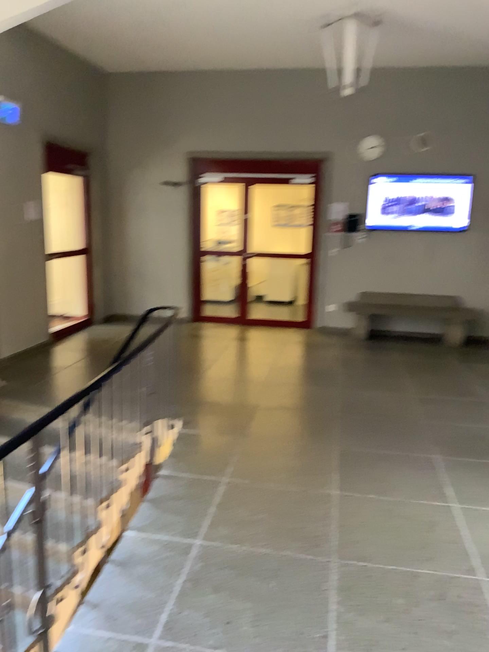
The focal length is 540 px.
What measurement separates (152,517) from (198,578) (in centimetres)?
55

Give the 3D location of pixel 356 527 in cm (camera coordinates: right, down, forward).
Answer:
(60, 110, 287)

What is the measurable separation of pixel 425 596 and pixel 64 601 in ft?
4.97

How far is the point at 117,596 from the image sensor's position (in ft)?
7.60

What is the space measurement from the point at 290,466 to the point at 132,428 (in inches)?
56.2

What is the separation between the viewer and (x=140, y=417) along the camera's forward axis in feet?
14.6

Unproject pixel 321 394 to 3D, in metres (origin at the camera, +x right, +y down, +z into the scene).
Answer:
(0.70, 0.69, 4.91)

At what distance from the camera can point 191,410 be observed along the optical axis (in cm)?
448

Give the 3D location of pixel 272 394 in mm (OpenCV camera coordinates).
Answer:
(261, 682, 4875)

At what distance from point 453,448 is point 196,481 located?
1.86 meters

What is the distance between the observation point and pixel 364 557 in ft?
8.59

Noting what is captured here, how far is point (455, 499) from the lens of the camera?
10.4 ft

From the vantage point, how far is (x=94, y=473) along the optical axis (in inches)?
156

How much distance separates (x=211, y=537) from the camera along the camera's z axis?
9.03 feet

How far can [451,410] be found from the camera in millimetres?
4594

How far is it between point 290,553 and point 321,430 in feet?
5.13

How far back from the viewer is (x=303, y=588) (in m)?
2.40
